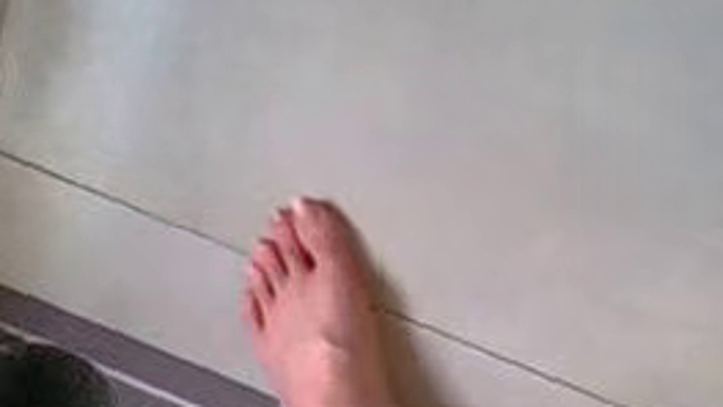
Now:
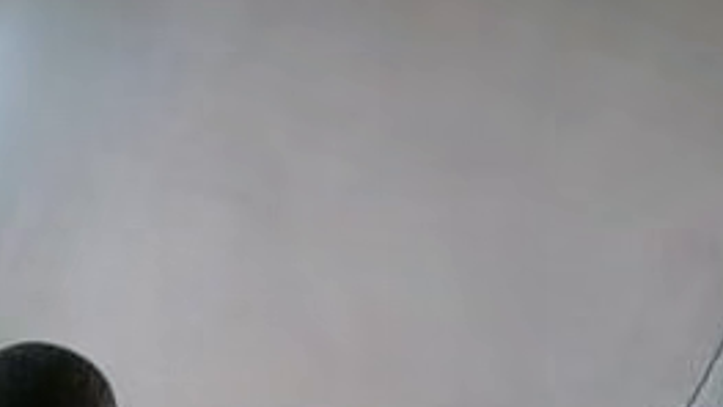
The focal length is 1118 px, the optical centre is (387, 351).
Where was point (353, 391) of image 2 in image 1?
[577, 201]
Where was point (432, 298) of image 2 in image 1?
[652, 91]
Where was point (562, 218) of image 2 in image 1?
out of view
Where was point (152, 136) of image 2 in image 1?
out of view
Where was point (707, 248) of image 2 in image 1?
out of view
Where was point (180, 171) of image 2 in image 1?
out of view
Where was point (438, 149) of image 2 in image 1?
out of view
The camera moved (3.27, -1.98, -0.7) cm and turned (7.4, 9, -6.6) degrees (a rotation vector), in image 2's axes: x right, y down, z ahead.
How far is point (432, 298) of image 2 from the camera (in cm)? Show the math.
In image 1: (652, 91)
Lens distortion: small
Without the rotation = (652, 91) rotated by (-7.4, -9, 6.6) degrees = (487, 265)
Parallax in x = 487 - 432 = 55 px
Pixels from centre = 487 - 387 = 100 px
Depth = (focal length * move right - pixels from centre * move ahead) / parallax = (1118 * 3.27 - 100 * (-0.7)) / 55 = (3655.86 - (-70)) / 55 = 3725.86 / 55 = 67.7 cm
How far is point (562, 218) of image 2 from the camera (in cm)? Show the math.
In image 1: out of view, so can't triangulate
Depth ~ 64.5 cm
